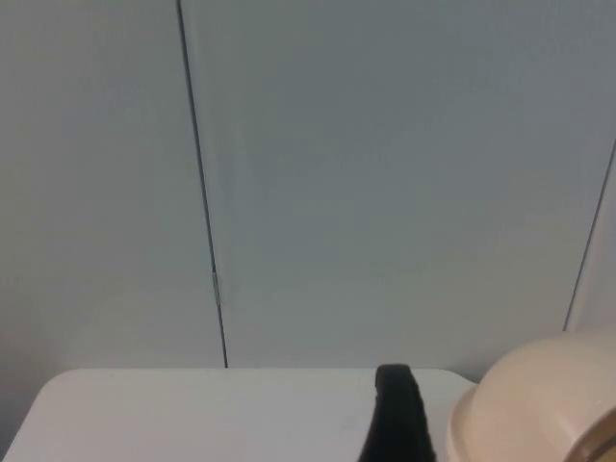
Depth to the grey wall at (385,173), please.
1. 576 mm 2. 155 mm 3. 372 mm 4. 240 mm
1. 576 mm
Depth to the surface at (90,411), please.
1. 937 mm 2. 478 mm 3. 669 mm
3. 669 mm
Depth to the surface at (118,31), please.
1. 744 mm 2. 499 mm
2. 499 mm
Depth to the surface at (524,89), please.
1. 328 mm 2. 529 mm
2. 529 mm
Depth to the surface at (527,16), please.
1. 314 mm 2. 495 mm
2. 495 mm
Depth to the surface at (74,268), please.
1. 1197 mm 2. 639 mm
2. 639 mm
